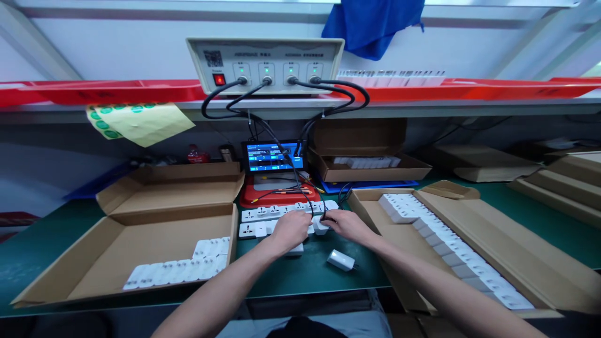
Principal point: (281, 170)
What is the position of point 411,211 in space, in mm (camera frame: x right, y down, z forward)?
(459, 194, 529)

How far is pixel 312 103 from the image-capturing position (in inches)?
14.45

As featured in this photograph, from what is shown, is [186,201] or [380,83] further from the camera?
[186,201]

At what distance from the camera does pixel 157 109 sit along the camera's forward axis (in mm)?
333

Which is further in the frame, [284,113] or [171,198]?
[171,198]

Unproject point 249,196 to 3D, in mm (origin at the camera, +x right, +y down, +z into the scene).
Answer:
(-133, 149, 629)

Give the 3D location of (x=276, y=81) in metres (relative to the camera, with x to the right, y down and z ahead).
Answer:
(-0.012, -0.279, 0.354)

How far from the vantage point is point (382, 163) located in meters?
0.77

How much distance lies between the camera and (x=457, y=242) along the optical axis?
0.44 m

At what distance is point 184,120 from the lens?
0.35 metres

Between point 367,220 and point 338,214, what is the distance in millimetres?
158

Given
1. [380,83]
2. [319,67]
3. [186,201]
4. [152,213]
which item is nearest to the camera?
[319,67]

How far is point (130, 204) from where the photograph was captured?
0.51 meters

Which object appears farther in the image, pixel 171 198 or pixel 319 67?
pixel 171 198

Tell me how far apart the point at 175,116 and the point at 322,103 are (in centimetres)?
35.2

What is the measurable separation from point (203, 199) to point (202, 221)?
0.11 m

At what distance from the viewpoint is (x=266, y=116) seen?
0.39 metres

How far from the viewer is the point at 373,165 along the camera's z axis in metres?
0.77

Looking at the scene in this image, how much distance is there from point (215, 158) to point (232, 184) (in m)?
0.25

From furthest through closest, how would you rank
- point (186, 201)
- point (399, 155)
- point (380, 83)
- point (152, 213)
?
point (399, 155), point (186, 201), point (152, 213), point (380, 83)

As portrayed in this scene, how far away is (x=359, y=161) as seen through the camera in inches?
30.12

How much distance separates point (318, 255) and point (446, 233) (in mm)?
408

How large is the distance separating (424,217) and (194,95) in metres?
0.84
